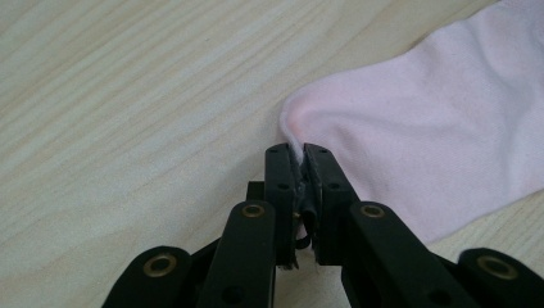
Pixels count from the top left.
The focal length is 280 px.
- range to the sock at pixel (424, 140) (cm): 10
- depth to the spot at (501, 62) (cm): 12
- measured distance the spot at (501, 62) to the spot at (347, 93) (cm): 7
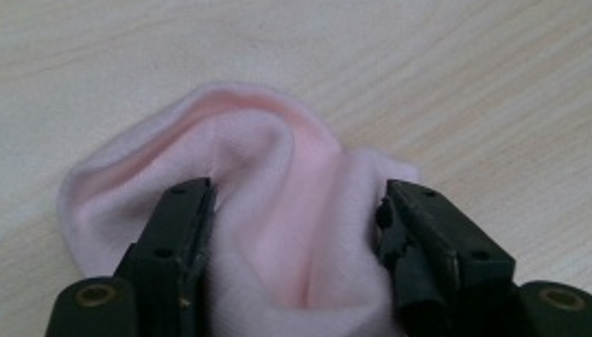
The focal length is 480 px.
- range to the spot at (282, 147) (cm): 10
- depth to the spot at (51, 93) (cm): 12
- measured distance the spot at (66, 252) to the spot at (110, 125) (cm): 3
